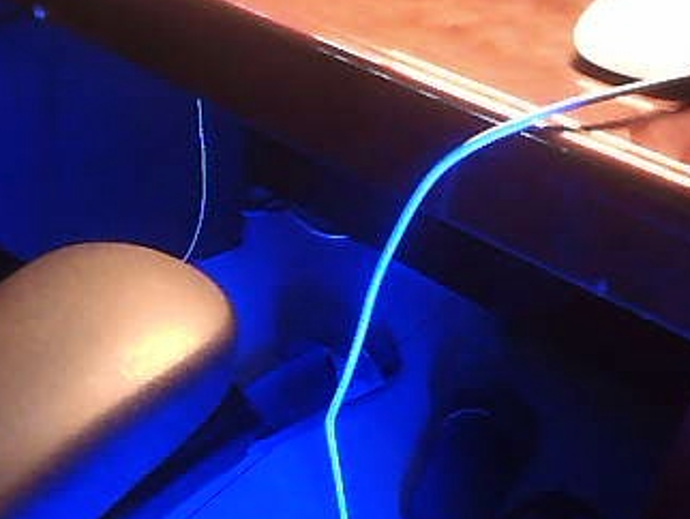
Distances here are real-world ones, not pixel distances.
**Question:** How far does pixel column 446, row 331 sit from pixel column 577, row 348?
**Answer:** ~0.20 meters

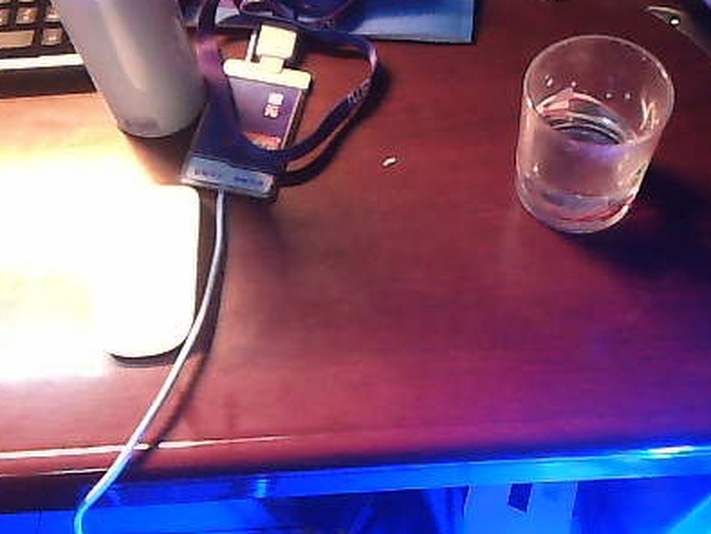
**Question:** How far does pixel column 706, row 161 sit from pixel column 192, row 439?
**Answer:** ~0.35 meters

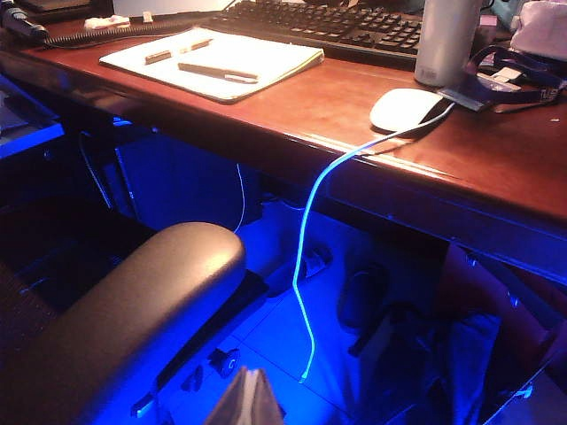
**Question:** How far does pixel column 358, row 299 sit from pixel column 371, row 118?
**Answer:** ~0.93 meters

